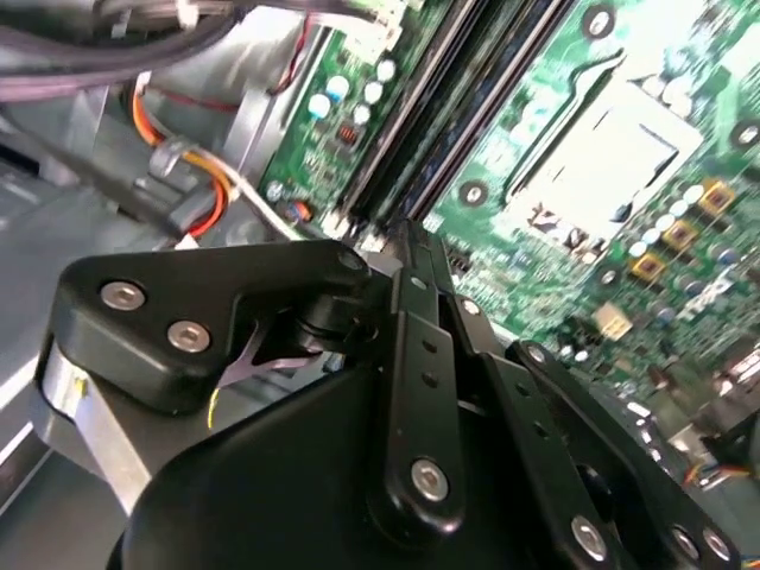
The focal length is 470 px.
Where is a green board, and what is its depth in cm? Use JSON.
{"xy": [312, 165], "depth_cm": 19.8}
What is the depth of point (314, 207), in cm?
20.7
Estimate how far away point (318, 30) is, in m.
0.177
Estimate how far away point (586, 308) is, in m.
0.225
